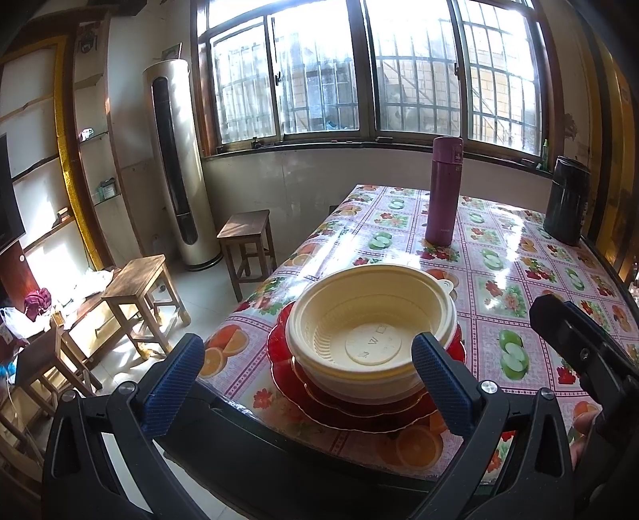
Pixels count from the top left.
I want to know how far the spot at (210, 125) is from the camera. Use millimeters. 1737 mm, roughly.
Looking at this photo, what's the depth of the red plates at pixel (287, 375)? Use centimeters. Its depth is about 21 cm.
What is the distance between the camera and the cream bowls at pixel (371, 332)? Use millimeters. Estimated at 237 mm.
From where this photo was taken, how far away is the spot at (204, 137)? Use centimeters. The depth is 174 cm.
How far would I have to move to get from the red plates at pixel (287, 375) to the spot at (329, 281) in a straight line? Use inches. They're about 4 in apart.
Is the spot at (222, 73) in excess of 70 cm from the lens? yes
